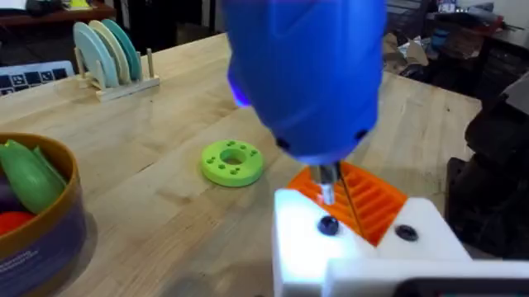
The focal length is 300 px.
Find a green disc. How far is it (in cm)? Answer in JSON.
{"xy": [232, 157], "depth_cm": 44.9}
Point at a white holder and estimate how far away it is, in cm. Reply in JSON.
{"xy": [88, 79], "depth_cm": 57.0}
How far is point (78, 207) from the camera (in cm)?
25.0
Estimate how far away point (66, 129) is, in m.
0.456
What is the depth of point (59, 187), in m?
0.271
